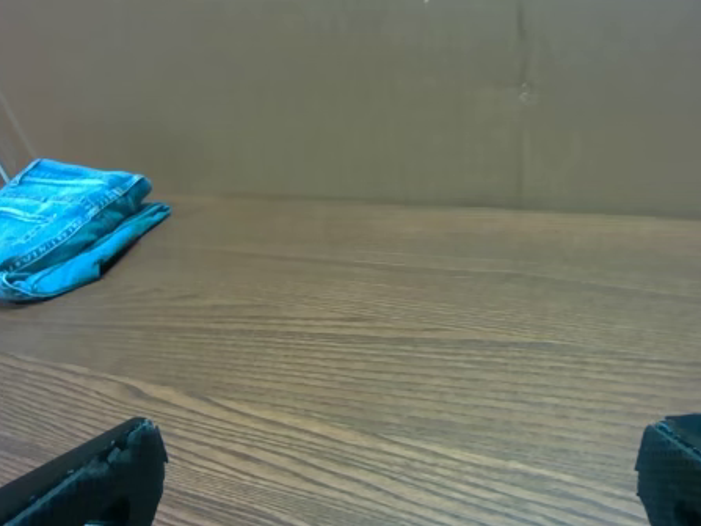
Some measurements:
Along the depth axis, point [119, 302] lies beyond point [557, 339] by 15.0 cm.
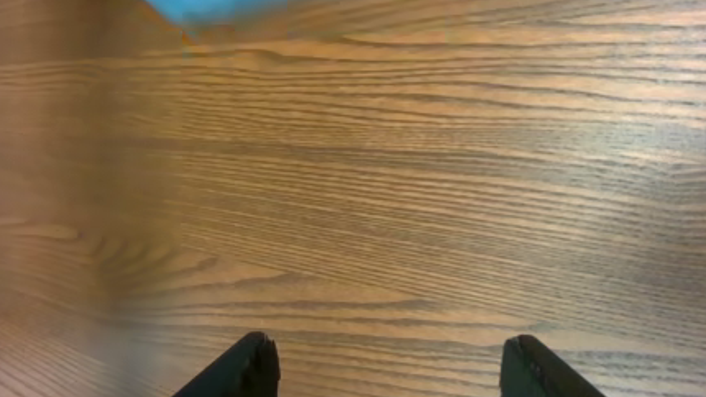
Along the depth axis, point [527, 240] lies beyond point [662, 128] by 4.3 cm.
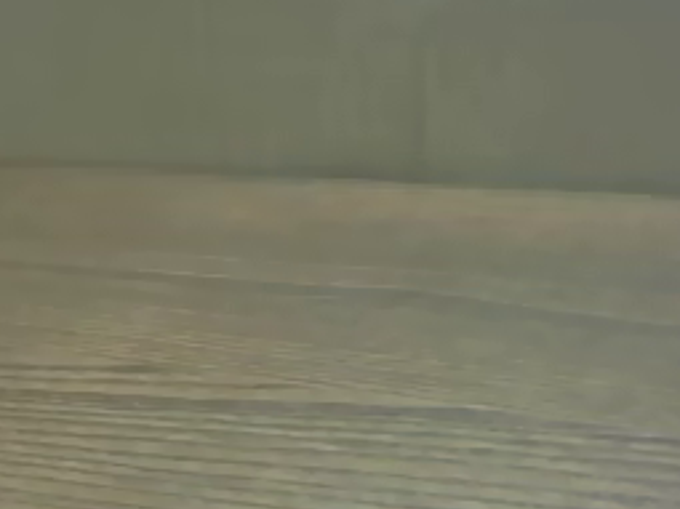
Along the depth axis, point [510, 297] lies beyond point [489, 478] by 12.9 cm.
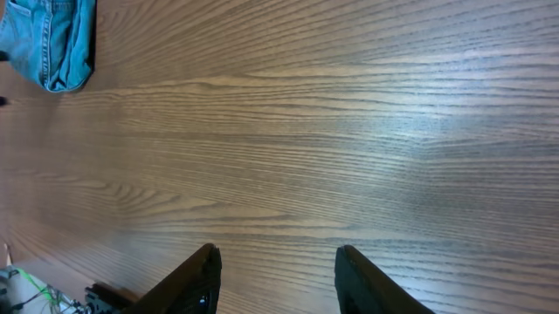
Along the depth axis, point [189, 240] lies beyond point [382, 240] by 13.2 cm.
